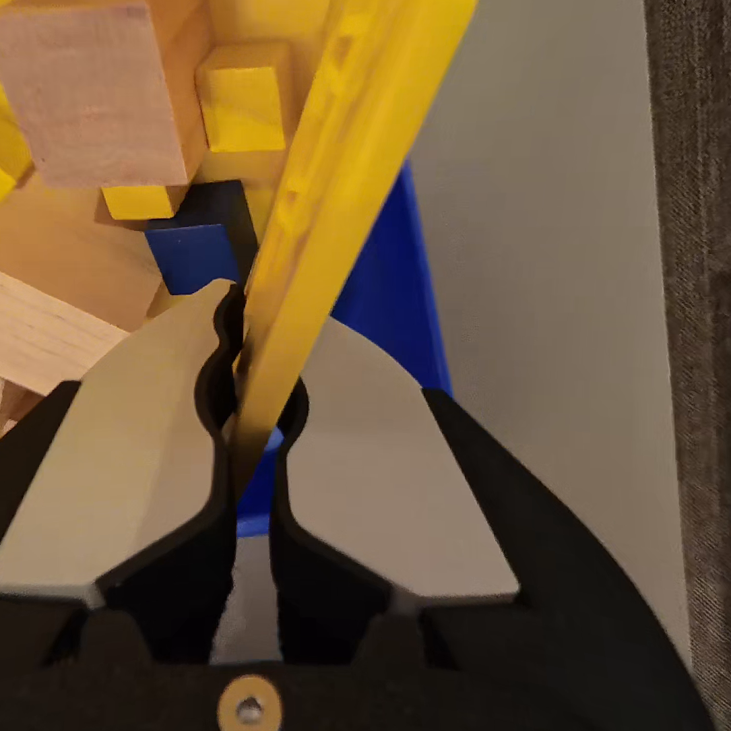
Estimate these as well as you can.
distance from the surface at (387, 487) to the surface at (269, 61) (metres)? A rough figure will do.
They're about 0.10 m apart.
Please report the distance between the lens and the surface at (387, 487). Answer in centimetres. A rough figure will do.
8 cm or so.
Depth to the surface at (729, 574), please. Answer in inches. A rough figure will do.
Close to 49 in.
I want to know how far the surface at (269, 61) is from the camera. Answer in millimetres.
Estimated at 116 mm.
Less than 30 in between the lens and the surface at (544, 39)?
Yes.
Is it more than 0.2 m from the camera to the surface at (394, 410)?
No.
